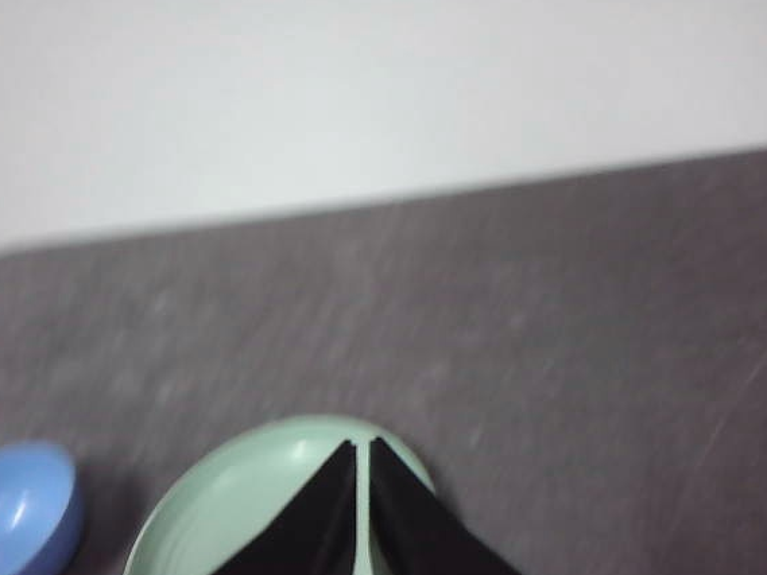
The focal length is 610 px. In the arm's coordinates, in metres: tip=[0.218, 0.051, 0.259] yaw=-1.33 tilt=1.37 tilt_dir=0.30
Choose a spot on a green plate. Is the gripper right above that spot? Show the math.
Green plate: at (228, 497)
Going straight down, the gripper lands: below the picture
Gap right in the picture ≈ -0.163 m
Gap up in the picture ≈ 0.206 m
Picture right, in the arm's axes = (cos(yaw), sin(yaw)) = (cos(-1.33), sin(-1.33)) = (0.238, -0.971)
Picture up, in the arm's axes = (-sin(yaw), cos(yaw)) = (0.971, 0.238)
Move = gap right × picture right + gap up × picture up = -0.163 × (0.238, -0.971) + 0.206 × (0.971, 0.238) = (0.161, 0.207) m
Target = tip + move = (0.218, 0.051) + (0.161, 0.207) = (0.379, 0.258) m
Length of the move = √(0.161² + 0.207²) = 0.262 m
Lined up (within 0.02 m)? 0.262 ≥ 0.02, so no
